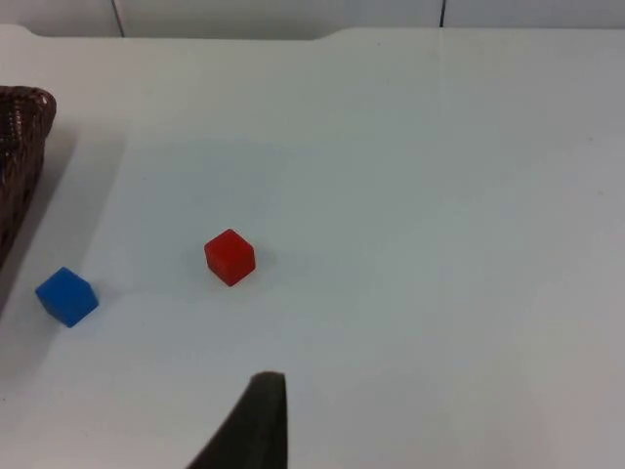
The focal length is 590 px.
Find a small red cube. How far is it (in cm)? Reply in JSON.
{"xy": [229, 253], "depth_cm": 47.0}
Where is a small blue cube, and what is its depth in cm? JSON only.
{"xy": [65, 295], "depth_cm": 45.1}
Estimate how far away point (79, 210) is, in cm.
54.8
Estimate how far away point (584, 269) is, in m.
0.48
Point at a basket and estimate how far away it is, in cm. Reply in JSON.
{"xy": [26, 107], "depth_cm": 54.3}
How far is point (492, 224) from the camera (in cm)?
51.3
